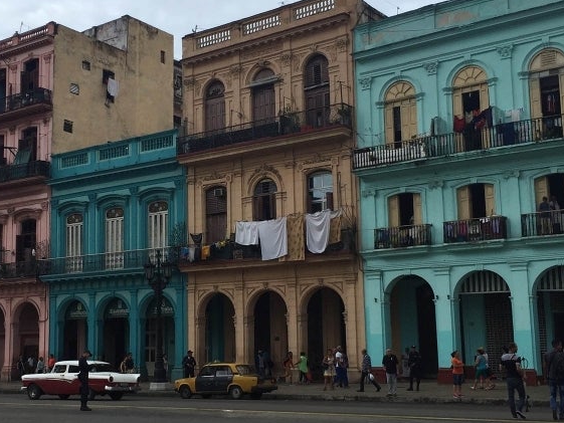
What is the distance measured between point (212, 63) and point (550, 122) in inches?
578

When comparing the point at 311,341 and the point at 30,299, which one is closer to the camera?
the point at 311,341

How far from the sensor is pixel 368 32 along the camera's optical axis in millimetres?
34901

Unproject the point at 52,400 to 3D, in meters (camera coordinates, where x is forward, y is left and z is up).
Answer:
(27.93, 6.97, -5.76)

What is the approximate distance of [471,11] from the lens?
32857 mm

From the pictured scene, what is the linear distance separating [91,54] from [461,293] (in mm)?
23964

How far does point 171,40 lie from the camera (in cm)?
5219

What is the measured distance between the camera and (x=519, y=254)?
1210 inches

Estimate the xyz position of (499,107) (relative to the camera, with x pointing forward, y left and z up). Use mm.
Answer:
(31880, -7340, 3556)

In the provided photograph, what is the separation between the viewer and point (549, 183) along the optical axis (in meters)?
30.7

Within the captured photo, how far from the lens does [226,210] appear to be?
3756cm

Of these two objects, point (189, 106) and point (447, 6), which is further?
point (189, 106)

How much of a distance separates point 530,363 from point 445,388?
278 centimetres

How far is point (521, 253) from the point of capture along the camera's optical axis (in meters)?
30.7

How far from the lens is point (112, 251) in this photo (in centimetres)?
4095

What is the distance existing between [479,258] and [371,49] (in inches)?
344

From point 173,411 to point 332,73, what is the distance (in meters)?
18.0

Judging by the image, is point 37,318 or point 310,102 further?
point 37,318

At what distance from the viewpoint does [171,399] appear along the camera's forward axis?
28.4m

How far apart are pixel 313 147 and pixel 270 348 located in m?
8.35

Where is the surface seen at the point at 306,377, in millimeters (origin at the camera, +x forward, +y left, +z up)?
(34254, -865, -6065)
